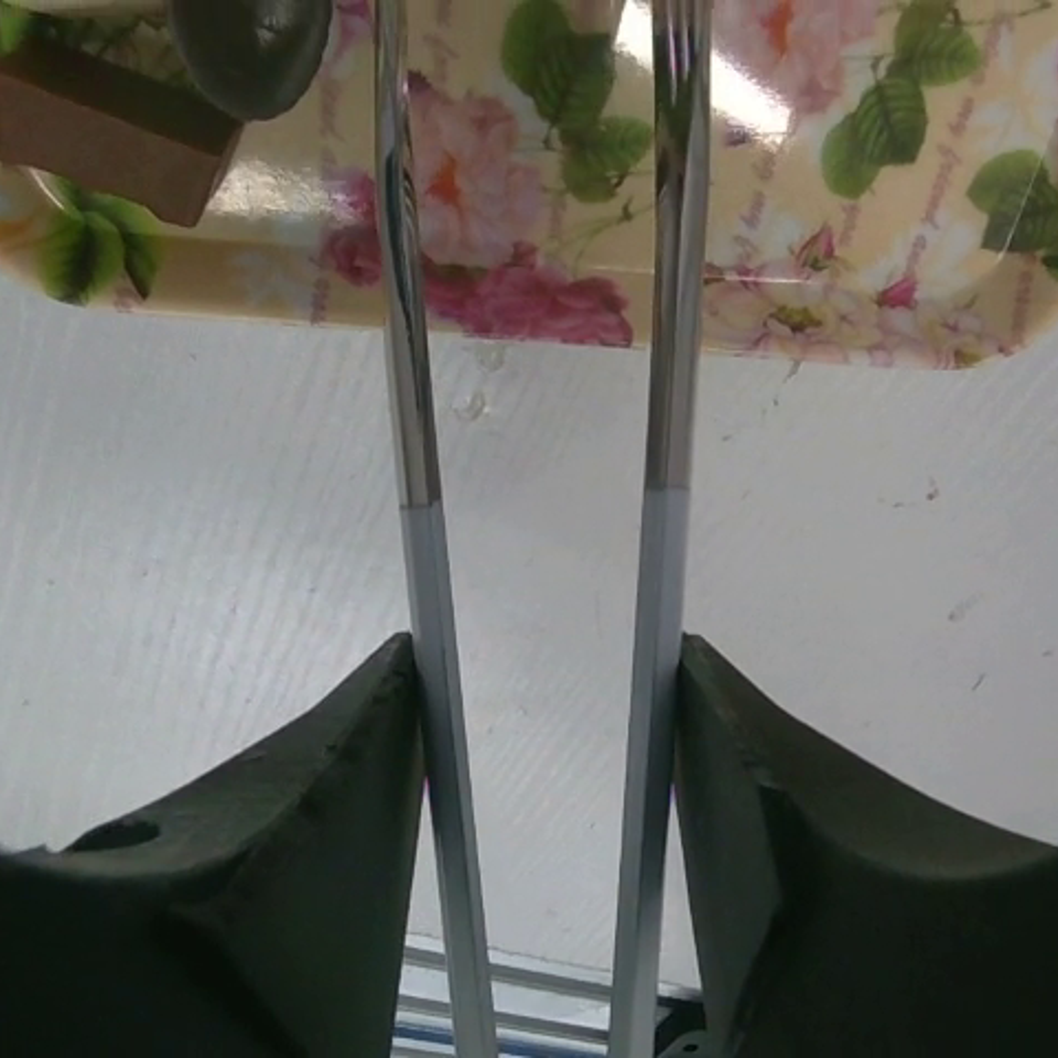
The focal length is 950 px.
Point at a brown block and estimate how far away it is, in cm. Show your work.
Location: (87, 120)
Endpoints: (82, 184), (124, 68)
Size in pixels = √((124 - 82)² + (184 - 68)²) = 123 px
Real size ≈ 2.1 cm
Depth = focal length · real size / size in pixels = 950 · 2.1 / 123 = 16.2 cm
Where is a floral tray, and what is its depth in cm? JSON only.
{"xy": [931, 122], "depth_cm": 18.0}
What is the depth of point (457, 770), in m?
0.137
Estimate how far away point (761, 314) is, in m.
0.192
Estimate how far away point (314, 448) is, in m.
0.212
